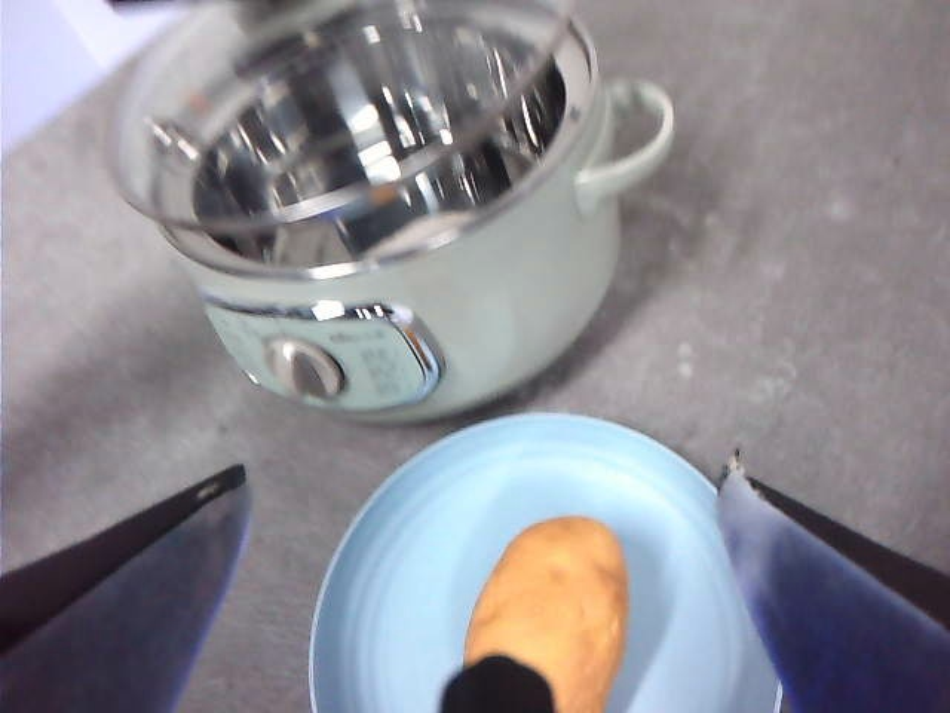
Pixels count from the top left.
- In the camera view, which way is the light-blue plate located at (417, 556) from the lid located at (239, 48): left or right?
= right
- Should the robot shift its gripper right or left to make more space between the gripper and the potato?
= left
- Assuming the lid stays put, should the light-blue plate located at (417, 556) be carried down or up in the picture to reach it?
= up
- Quick one: down or up in the image to get the gripper lined up with the potato?
= down
- Would a robot that picked up the potato and carried it to the lid need to move it farther from the camera or closer to the camera?
= farther
- If we drive the gripper forward 7 cm, do the fingertips stop short of the point where they'd be even with the light-blue plate located at (417, 556)?
= yes
